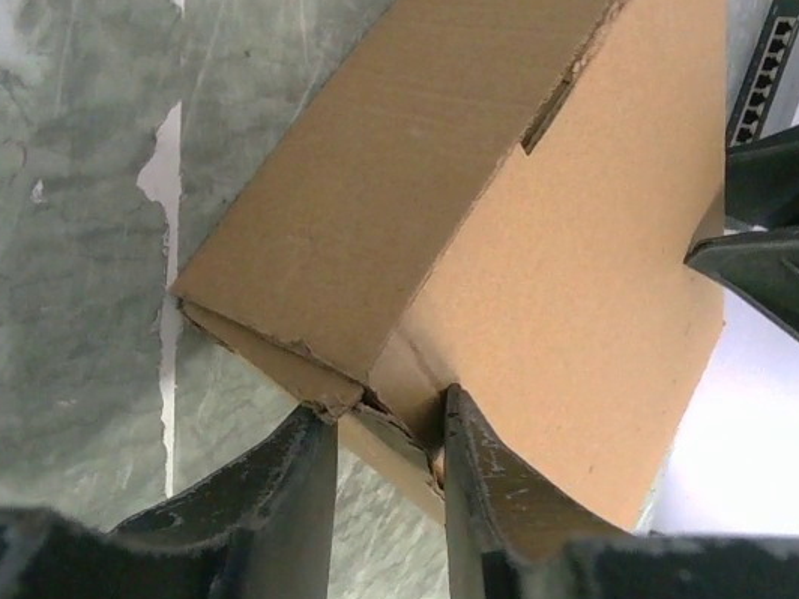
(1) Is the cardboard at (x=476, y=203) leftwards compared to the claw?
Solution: nope
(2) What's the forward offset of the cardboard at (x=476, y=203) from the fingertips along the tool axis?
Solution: about 2.1 centimetres
